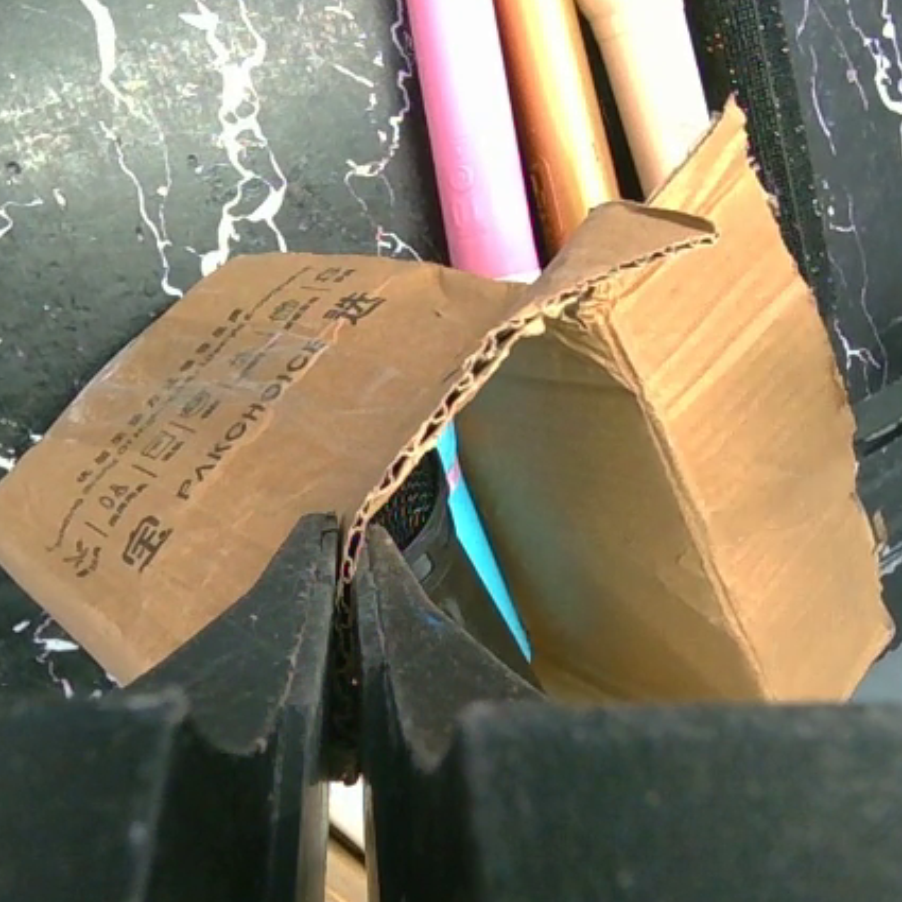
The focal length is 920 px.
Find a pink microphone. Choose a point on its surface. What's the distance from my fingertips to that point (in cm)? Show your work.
Where the fingertips would meet: at (342, 536), depth ≈ 14.9 cm
Pink microphone: at (451, 13), depth ≈ 34.5 cm
Forward = object depth − fingertip depth = 34.5 − 14.9 = 19.6 cm
Right of the fingertips ≈ 3.8 cm
Down from the fingertips ≈ -17.4 cm
Straight-line distance = √(forward² + right² + down²) = √(19.6² + 3.8² + (-17.4)²) = 26.5 cm
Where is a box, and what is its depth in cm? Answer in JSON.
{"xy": [656, 423], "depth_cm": 23.7}
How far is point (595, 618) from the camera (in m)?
0.343
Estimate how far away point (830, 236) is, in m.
0.460
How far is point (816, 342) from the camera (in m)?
0.255
